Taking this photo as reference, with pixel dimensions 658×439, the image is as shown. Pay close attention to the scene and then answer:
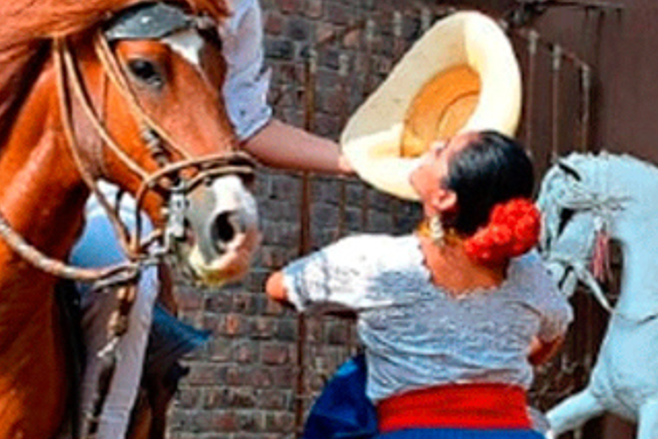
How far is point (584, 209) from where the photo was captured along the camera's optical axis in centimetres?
1242

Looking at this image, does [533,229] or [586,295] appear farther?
[586,295]

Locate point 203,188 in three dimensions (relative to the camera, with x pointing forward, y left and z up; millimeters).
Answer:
(5147, 216, 53)

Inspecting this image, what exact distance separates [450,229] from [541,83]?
7315mm

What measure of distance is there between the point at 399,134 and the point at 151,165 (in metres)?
1.12

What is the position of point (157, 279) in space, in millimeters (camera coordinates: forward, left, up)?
(6442, 368, -128)

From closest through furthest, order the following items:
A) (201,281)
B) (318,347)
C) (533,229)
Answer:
1. (201,281)
2. (533,229)
3. (318,347)

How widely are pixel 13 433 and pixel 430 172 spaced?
1025mm

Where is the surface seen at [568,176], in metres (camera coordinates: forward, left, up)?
(12.49, -0.99, 0.18)

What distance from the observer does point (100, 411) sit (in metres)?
5.99

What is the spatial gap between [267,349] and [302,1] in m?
1.51

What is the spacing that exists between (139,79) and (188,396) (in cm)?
701

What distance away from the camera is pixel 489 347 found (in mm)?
6166

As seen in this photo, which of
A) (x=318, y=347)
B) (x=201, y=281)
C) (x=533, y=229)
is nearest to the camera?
(x=201, y=281)

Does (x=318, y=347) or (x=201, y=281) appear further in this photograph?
(x=318, y=347)

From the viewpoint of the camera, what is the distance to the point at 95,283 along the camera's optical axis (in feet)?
19.0

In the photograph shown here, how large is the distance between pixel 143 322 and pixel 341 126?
673 centimetres

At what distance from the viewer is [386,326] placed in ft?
20.3

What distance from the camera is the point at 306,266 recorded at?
625 centimetres

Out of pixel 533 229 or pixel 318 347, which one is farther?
pixel 318 347

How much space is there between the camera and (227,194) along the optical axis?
16.8 feet

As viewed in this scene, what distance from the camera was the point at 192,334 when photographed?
654cm

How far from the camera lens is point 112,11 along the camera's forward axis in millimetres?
5490
